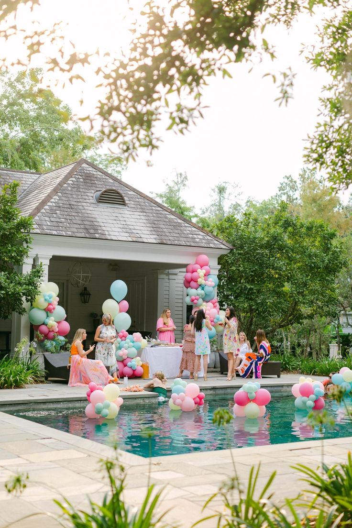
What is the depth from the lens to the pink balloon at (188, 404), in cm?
1100.8
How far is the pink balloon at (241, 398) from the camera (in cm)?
1036.7
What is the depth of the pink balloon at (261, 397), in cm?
1042.2
